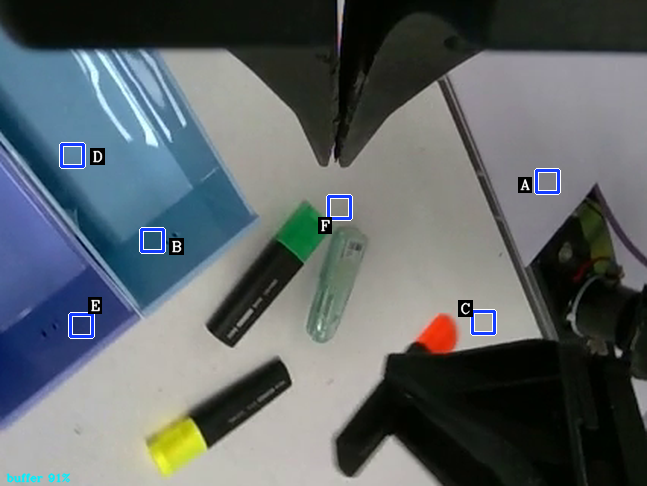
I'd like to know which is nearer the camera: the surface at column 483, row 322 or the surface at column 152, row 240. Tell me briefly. The surface at column 152, row 240, I think.
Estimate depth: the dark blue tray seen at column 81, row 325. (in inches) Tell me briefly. About 11.2 inches.
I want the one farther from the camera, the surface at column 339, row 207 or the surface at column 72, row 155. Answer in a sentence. The farther one is the surface at column 339, row 207.
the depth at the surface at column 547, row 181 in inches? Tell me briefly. About 21.8 inches from the camera.
